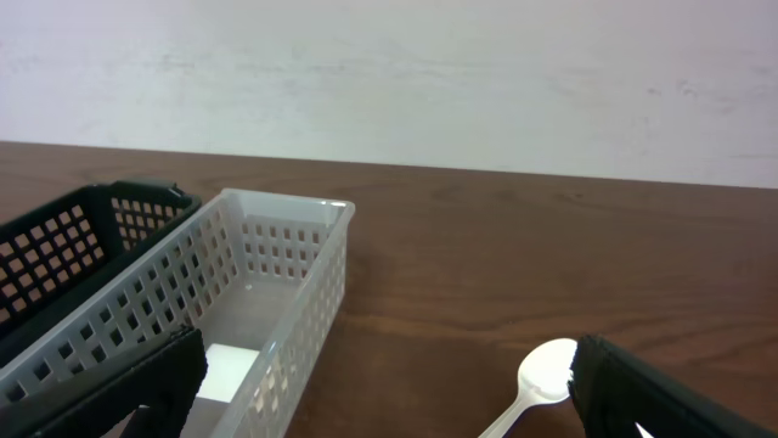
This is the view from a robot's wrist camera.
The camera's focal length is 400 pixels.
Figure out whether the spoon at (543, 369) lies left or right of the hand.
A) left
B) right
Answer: B) right
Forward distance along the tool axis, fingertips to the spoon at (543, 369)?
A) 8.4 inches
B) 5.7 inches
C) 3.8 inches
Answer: B) 5.7 inches
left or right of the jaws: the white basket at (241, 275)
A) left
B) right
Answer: A) left
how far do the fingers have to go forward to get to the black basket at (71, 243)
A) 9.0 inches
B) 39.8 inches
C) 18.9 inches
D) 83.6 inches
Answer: A) 9.0 inches
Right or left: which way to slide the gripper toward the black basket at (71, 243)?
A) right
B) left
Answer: B) left
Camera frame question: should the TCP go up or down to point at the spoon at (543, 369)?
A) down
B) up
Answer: A) down
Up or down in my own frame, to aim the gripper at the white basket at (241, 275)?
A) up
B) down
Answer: B) down
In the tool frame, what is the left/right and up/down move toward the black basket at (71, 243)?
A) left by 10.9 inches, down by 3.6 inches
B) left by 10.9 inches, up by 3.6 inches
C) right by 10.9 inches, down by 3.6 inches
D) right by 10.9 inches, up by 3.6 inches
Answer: A) left by 10.9 inches, down by 3.6 inches
